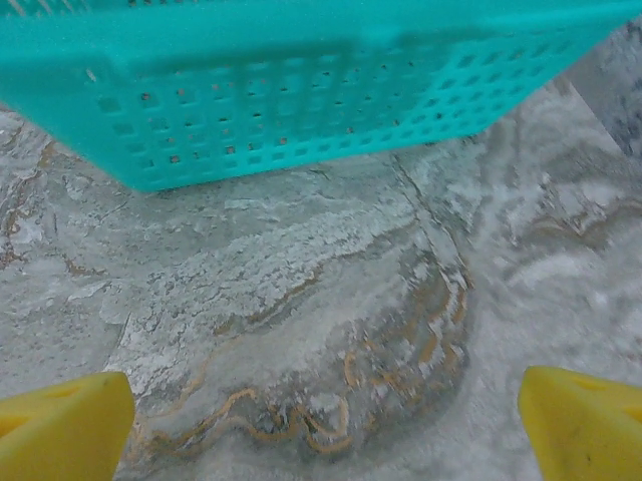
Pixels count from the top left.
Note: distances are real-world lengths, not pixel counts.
Input: I'm wondering how far the spot at pixel (486, 132) is from the spot at pixel (39, 135).
Output: Close to 23.4cm.
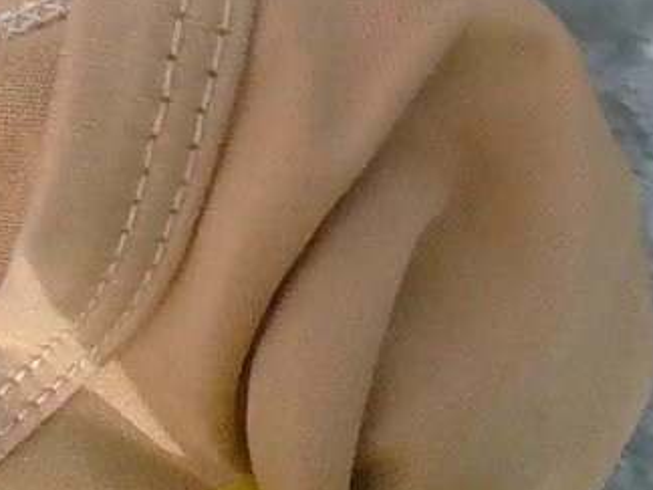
Input: I'm wondering how far the spot at pixel (440, 69) is from the spot at pixel (252, 212).
Output: Close to 2.2cm.
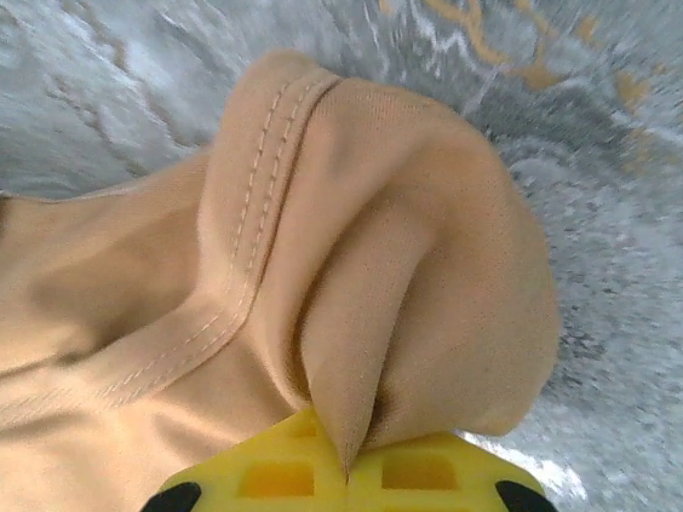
Input: I'm wondering how far the spot at pixel (21, 131) is from the spot at pixel (366, 76).
Output: Close to 10.5cm.
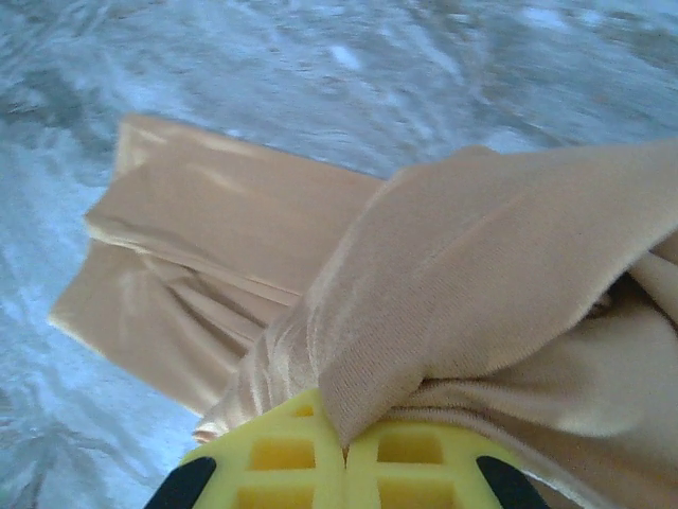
Input: I'm wondering how far the spot at pixel (107, 228) is from the spot at pixel (266, 129).
Output: Close to 16.3cm.
